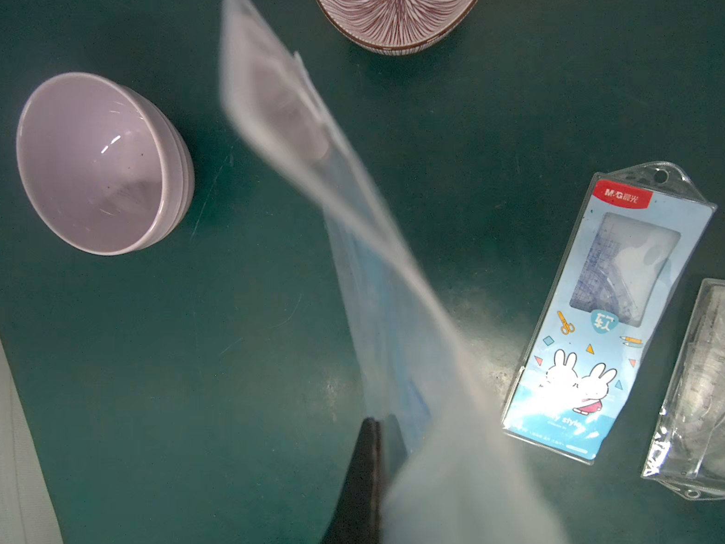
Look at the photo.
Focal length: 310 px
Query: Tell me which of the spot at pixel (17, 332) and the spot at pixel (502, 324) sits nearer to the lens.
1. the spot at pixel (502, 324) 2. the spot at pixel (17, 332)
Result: 1. the spot at pixel (502, 324)
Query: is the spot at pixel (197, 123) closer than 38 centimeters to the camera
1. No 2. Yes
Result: 2. Yes
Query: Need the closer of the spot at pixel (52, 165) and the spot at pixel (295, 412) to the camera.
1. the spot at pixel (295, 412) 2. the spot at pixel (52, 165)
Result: 2. the spot at pixel (52, 165)
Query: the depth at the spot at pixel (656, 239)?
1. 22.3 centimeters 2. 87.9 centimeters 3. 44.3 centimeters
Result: 1. 22.3 centimeters
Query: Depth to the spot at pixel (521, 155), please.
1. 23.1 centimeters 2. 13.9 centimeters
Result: 1. 23.1 centimeters
